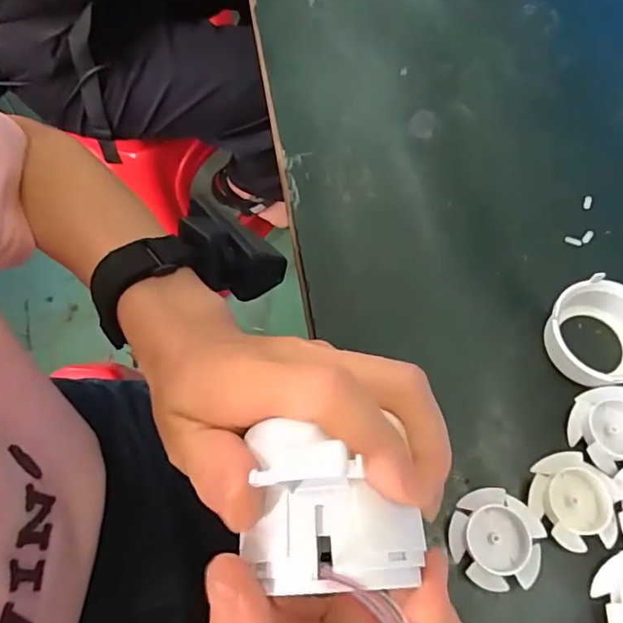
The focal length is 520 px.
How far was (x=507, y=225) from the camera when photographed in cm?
31.6

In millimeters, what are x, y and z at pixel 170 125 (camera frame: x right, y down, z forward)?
(-184, -246, 663)

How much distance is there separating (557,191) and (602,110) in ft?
0.275

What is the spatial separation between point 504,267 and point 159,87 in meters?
0.506

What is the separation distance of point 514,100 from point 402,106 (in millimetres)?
81

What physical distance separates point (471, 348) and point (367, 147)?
151 millimetres

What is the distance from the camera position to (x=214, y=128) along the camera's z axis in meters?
0.656

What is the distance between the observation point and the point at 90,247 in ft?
0.949

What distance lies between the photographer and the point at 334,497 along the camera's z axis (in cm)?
15.7

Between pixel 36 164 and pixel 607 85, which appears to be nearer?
pixel 36 164

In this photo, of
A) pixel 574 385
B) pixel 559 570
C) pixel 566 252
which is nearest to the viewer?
pixel 559 570

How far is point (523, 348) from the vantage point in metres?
0.287

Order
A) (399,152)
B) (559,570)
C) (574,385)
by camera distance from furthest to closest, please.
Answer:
(399,152) → (574,385) → (559,570)

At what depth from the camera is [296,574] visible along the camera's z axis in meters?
0.151

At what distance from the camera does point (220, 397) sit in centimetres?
18.3

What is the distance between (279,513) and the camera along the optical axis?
15.8 centimetres

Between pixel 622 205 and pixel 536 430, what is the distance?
0.520 feet

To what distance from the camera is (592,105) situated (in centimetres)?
35.0

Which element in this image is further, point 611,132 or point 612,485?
point 611,132

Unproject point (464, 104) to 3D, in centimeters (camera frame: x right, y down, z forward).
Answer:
(11.0, -15.0, 36.0)

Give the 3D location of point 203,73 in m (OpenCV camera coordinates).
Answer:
(-0.130, -0.288, 0.601)

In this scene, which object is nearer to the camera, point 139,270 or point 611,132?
point 139,270

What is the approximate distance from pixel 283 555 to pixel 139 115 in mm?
621
